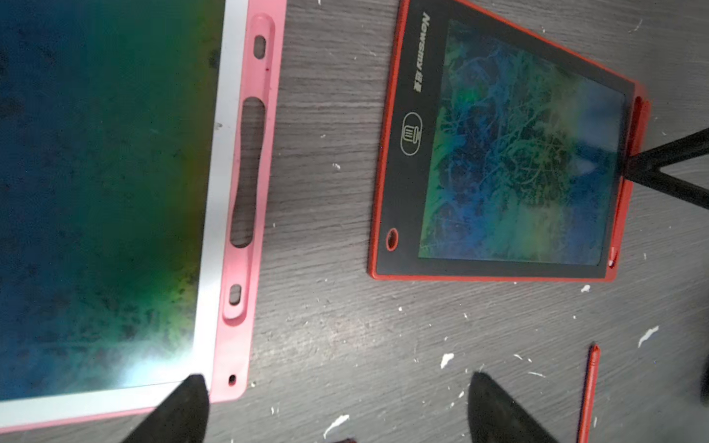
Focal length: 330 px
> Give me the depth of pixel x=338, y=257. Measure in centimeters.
It's 16.3 cm away.
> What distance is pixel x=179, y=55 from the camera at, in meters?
0.118 m.
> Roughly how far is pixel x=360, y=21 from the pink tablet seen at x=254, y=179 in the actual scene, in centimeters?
About 8.7 cm apart.
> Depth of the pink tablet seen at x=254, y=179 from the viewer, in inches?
The camera is 5.5 in from the pink tablet seen at x=254, y=179.
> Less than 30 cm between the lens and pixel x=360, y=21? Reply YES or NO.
YES
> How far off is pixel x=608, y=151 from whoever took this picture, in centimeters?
Roughly 25.6 cm.
